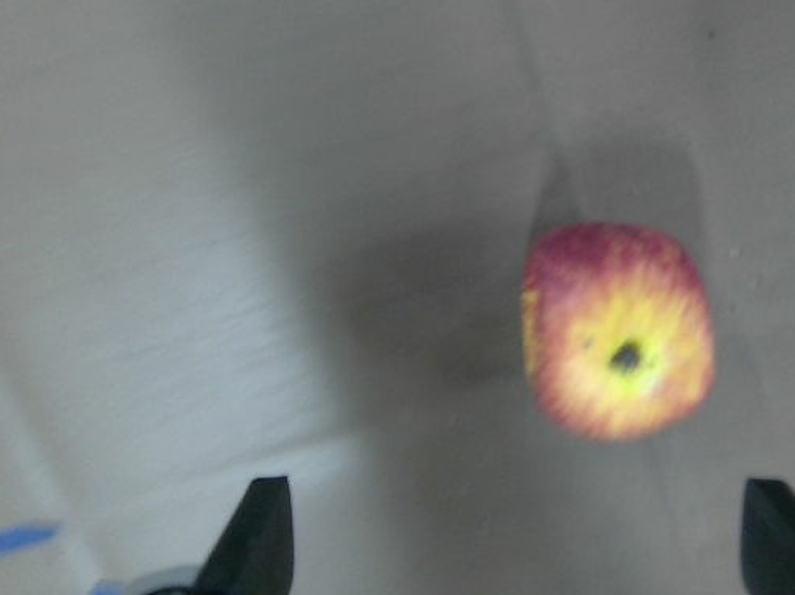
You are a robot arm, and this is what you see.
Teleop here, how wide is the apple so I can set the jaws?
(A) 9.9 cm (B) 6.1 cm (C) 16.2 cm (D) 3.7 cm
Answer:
B
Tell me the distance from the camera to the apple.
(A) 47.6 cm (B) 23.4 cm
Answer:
B
